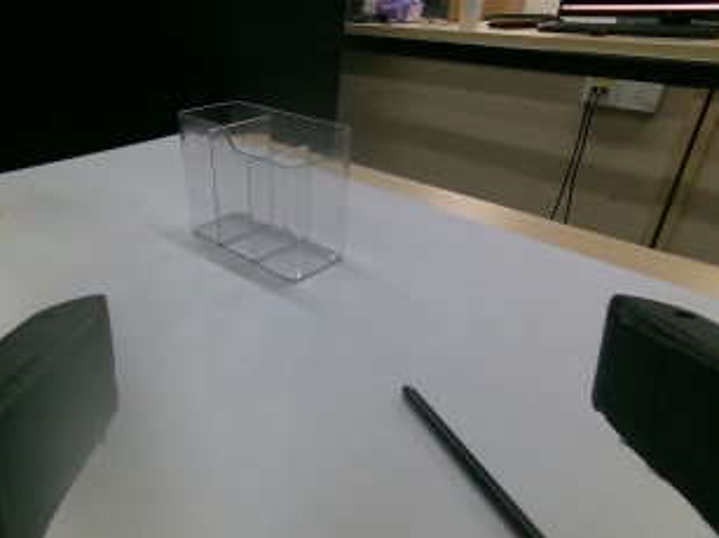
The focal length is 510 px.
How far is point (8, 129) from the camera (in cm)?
82.6
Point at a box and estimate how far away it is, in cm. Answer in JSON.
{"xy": [268, 230], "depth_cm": 35.8}
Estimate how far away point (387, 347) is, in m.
0.299
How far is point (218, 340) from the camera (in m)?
0.305
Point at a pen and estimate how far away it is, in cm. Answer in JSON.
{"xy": [495, 497], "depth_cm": 20.7}
